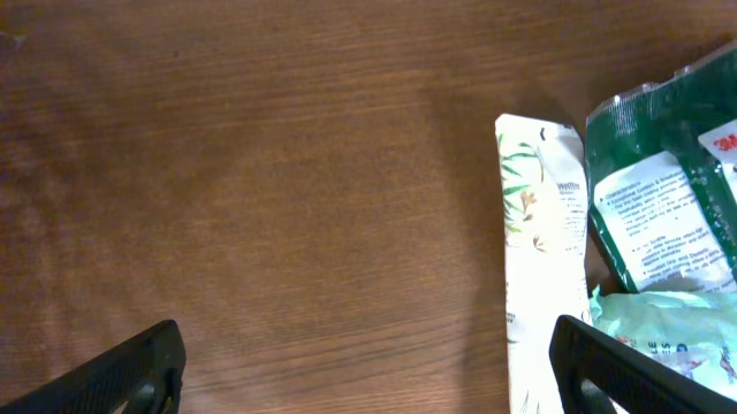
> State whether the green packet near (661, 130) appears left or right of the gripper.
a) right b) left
a
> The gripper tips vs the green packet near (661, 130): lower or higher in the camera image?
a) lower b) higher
a
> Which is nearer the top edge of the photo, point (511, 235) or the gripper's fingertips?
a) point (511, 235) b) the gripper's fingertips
a
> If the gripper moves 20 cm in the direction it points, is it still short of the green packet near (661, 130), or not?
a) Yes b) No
b
